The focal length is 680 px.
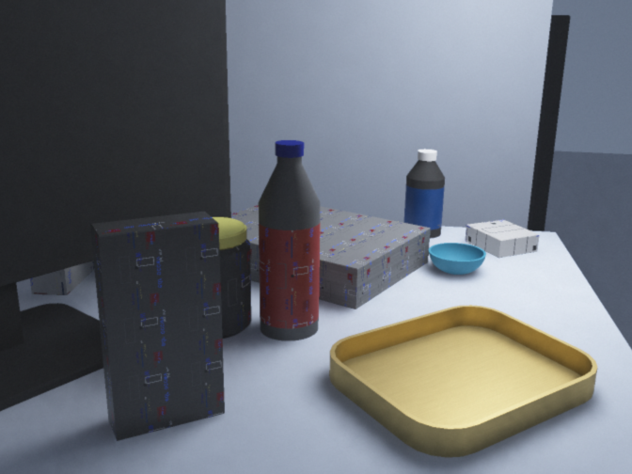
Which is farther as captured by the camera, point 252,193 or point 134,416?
point 252,193

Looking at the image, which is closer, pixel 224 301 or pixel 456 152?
pixel 224 301

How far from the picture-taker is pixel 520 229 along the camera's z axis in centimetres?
105.4

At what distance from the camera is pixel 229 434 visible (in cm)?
58.2

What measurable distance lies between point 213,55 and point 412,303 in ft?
1.253

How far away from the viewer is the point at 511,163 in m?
1.426

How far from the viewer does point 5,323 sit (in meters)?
0.698

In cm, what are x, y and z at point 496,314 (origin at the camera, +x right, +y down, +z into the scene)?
(20.3, 8.7, 76.1)

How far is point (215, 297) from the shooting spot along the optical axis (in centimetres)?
57.5

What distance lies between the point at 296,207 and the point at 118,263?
0.222 meters

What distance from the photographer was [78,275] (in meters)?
0.892

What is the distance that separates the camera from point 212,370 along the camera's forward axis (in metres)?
0.593

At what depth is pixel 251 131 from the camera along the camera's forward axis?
1483 mm

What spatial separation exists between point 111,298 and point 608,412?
17.57 inches

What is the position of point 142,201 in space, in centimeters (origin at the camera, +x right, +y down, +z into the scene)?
(-19.4, -4.0, 77.9)

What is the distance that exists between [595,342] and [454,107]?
76.6cm
